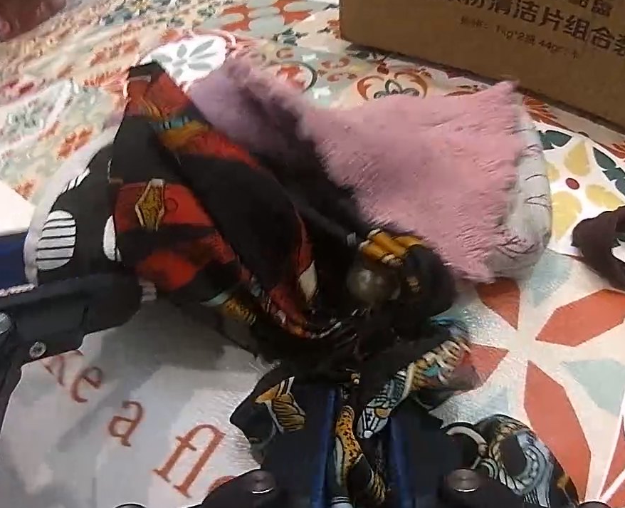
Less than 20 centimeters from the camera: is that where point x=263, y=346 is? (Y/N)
Y
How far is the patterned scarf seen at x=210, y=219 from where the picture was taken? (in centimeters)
About 12 centimeters
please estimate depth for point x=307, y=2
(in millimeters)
About 350 millimeters
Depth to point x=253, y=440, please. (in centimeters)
About 12 centimeters
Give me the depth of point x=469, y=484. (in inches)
About 3 inches
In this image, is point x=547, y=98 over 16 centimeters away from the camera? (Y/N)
Y
